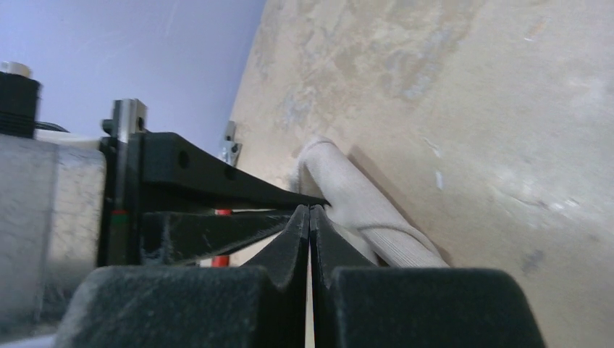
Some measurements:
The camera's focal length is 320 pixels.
The range from the camera to pixel (524, 287) is 4.5 inches.
The depth of pixel (517, 80) is 5.1 inches.
The direct distance between pixel (87, 167) and pixel (479, 143) works out to 6.1 inches.
Going straight from pixel (524, 287) to pixel (104, 212) covers 6.3 inches.
In camera coordinates, pixel (479, 143) has a depth of 5.5 inches.
